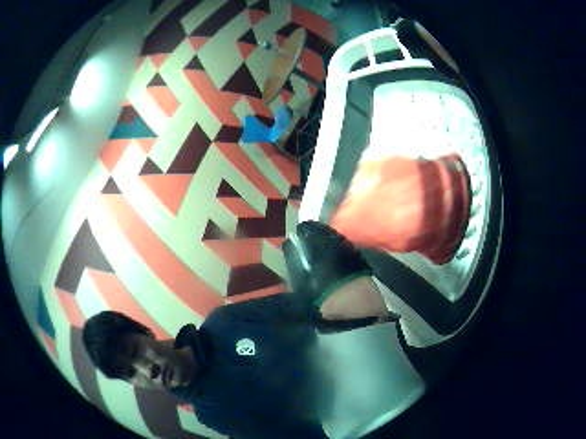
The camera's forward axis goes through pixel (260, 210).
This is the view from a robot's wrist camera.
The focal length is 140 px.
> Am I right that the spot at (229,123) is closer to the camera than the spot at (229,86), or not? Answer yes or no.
No.
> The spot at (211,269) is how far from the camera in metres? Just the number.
1.11
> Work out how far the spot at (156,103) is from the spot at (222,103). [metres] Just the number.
0.98
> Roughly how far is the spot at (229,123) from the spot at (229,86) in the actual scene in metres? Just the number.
0.59
